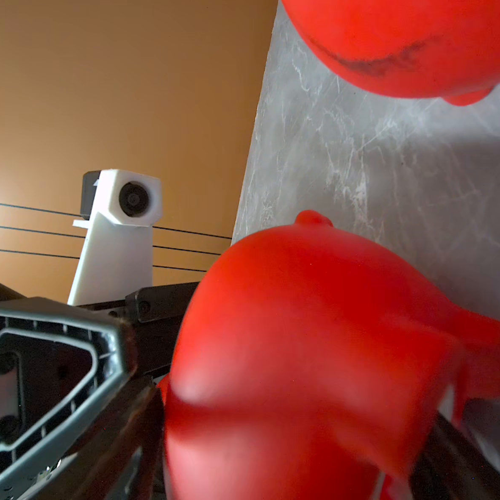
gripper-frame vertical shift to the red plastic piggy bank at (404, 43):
up: 3.8 inches
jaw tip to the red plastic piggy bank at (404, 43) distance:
4.0 inches
